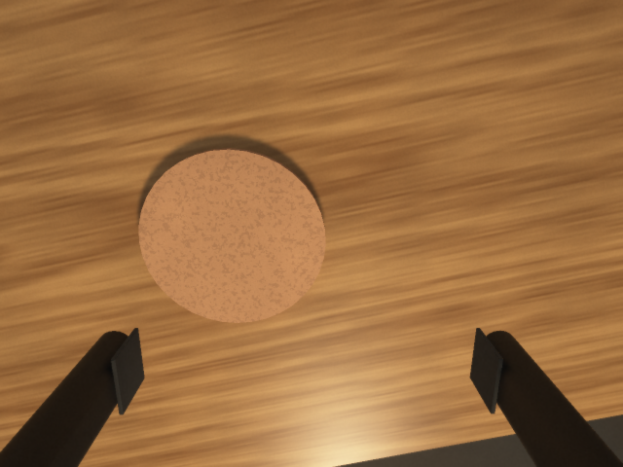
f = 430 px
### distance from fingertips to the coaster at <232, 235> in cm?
9.9cm

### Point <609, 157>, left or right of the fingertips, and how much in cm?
right 14.2cm

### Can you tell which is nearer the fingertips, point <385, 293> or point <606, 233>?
point <385, 293>

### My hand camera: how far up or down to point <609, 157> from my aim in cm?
up 4.3cm

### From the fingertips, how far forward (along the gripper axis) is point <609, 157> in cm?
9.7cm

